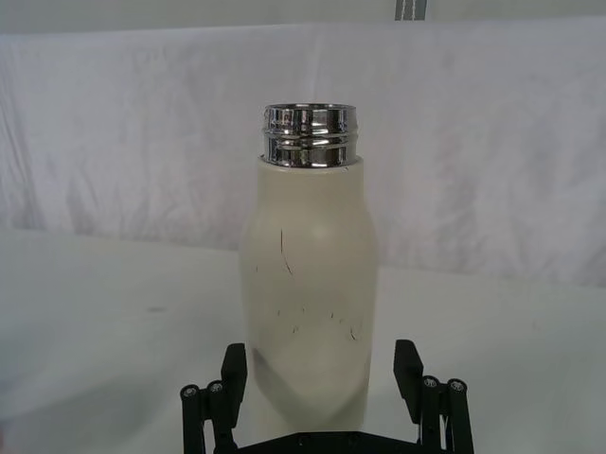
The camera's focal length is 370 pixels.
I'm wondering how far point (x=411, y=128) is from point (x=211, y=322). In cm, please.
35.2 centimeters.

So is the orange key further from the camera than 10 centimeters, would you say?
I can't see the orange key here.

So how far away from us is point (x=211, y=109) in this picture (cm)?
55.1 centimeters.

